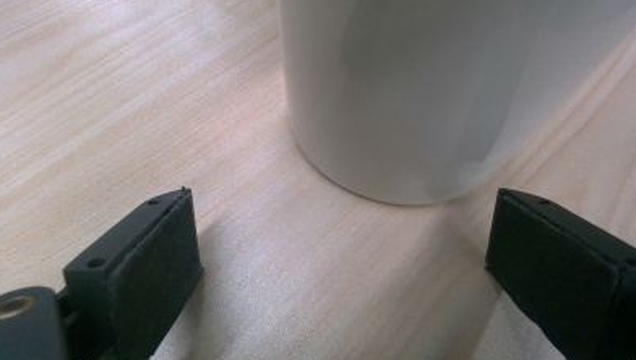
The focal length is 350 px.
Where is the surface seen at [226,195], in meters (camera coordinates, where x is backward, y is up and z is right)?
(-0.112, -0.005, -0.029)

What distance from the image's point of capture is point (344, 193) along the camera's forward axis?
114mm

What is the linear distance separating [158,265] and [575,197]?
126 mm

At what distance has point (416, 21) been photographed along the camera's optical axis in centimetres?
5.8

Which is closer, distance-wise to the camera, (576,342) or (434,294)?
(576,342)

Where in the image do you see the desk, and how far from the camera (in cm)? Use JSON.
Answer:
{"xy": [111, 96], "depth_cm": 13.1}

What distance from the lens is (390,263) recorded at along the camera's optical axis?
0.340 feet

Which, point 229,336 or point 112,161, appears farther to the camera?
point 112,161

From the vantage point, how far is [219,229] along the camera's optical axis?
107 mm

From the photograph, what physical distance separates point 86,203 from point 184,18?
0.090 m

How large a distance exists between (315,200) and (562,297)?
67 mm

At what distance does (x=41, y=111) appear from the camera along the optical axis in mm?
126

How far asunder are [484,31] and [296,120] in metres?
0.065

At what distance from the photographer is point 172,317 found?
2.97 inches

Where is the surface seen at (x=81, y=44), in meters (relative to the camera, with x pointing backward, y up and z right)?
(-0.143, 0.056, -0.098)

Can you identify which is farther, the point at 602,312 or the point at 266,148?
the point at 266,148

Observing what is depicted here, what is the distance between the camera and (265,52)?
5.64 inches

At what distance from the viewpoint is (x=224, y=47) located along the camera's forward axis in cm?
14.4
